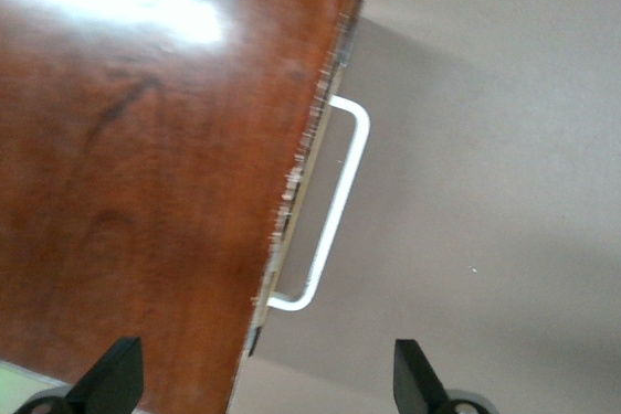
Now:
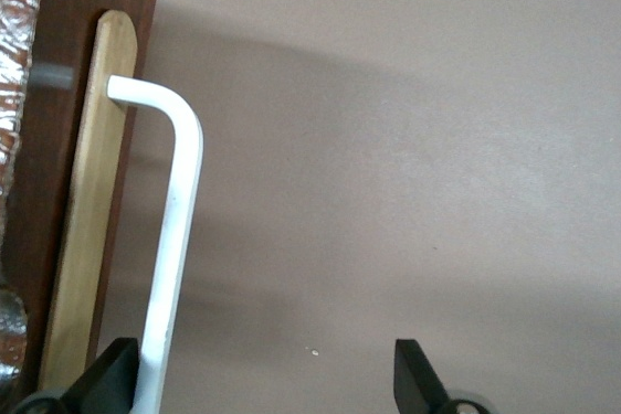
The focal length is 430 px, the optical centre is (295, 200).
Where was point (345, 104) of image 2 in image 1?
[522, 120]
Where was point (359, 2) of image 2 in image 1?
[545, 53]
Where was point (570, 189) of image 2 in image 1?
out of view
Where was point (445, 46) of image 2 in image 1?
[598, 89]
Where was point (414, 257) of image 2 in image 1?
[549, 221]
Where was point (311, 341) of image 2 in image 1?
[473, 263]
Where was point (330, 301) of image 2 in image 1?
[490, 241]
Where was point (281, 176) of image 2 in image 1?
[472, 161]
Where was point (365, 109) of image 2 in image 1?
[535, 125]
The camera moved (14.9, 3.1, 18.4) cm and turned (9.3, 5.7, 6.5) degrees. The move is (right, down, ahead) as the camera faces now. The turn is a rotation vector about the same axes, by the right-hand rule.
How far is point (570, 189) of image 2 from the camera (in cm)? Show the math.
In image 1: out of view, so can't triangulate
Depth by eye ≈ 28.2 cm
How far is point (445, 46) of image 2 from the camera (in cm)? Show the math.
In image 1: (598, 89)
Lens distortion: small
Without the rotation = (598, 89) rotated by (-9.3, -5.7, -6.5) degrees = (521, 137)
Disparity in y = 137 - 46 = 91 px
Pixels from centre = 137 - 200 = -63 px
Depth = (focal length · move down - pixels from centre · move ahead) / disparity = (430 · 3.1 - (-63) · 18.4) / 91 = (1333 - (-1159.2)) / 91 = 2492.2 / 91 = 27.4 cm
